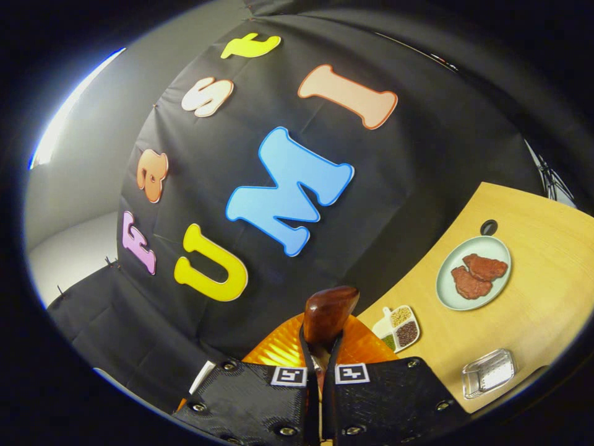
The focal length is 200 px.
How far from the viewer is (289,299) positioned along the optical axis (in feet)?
2.174

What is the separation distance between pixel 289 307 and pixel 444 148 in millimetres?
794

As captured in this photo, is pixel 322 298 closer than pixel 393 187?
Yes

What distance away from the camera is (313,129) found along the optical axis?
0.512 m

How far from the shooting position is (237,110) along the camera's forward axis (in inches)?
21.48

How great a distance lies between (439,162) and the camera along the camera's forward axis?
0.440 meters

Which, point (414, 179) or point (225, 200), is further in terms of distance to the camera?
point (225, 200)

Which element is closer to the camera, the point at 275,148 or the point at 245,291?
the point at 275,148

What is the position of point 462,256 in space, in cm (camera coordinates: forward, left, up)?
(36.1, -40.9, -9.4)

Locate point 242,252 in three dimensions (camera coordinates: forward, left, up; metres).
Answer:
(0.660, 0.188, -0.113)

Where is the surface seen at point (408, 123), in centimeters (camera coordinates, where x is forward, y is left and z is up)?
(43.3, -30.5, 32.6)

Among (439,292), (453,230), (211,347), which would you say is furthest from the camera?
(211,347)

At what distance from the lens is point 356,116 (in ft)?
1.541

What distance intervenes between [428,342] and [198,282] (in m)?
0.840

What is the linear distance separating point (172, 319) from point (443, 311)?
45.24 inches

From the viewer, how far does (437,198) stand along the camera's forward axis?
18.59 inches

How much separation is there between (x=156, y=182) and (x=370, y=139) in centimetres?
84.3

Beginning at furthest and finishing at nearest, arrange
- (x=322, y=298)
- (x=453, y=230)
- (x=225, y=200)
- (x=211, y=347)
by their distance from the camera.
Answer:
1. (x=211, y=347)
2. (x=225, y=200)
3. (x=453, y=230)
4. (x=322, y=298)

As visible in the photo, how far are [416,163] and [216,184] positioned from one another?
2.046ft

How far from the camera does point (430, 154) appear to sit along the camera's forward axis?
441 millimetres

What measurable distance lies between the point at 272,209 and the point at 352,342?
1.761 ft

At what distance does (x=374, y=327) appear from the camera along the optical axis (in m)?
0.502

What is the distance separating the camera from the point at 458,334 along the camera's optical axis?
0.241 meters
